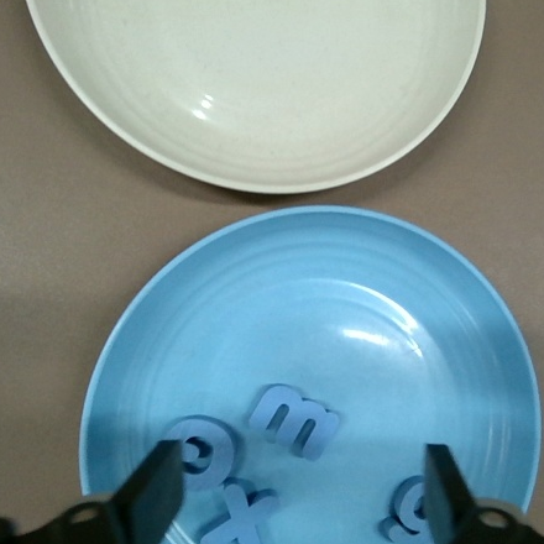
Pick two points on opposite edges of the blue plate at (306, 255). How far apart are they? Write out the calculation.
Actual size: about 19.2 cm
Opposite edges: (87, 394), (538, 394)
Size in the image = 538 - 87 = 451 px
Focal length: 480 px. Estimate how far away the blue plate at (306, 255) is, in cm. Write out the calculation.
Distance = focal length * actual size / size in the image = 480 * 19.2 / 451 = 20.4 cm
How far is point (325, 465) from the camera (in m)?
0.223
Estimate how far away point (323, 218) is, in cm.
20.6
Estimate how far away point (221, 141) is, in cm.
21.2
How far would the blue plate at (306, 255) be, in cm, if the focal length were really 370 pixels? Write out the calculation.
Distance = focal length * actual size / size in the image = 370 * 19.2 / 451 = 15.8 cm
